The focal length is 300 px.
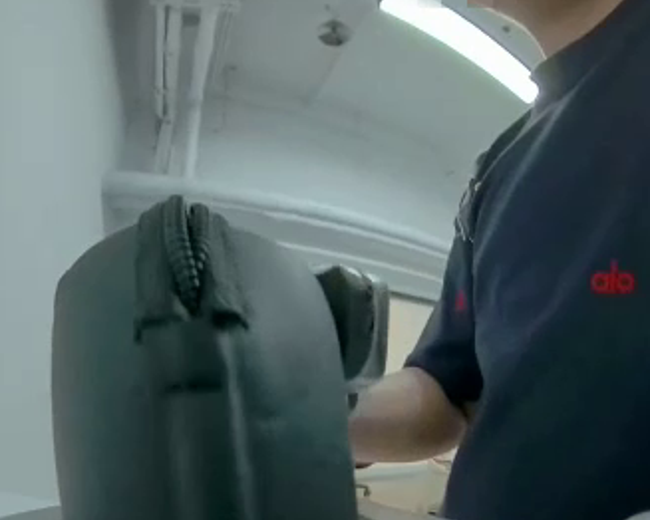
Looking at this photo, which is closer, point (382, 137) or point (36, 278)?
point (36, 278)

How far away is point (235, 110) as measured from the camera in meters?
2.52

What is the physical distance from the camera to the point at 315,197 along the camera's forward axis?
8.689 feet

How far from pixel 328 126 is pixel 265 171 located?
2.890 ft

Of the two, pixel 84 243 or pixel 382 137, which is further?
pixel 382 137

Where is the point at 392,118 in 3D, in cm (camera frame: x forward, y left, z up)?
(321.6, -72.3, 143.8)

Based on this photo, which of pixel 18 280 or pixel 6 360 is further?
pixel 18 280

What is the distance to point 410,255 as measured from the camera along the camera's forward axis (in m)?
2.74

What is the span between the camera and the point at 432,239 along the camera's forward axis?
269.6 centimetres

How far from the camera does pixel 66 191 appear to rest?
40.15 inches

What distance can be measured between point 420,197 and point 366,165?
2.136 ft

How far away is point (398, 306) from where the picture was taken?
128.04 inches

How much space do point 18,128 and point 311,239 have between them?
2.04 metres

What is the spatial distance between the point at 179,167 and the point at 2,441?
1.88m

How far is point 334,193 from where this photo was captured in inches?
108.76

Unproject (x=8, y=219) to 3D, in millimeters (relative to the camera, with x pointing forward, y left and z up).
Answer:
(583, 878, 199)

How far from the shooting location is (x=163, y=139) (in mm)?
2043

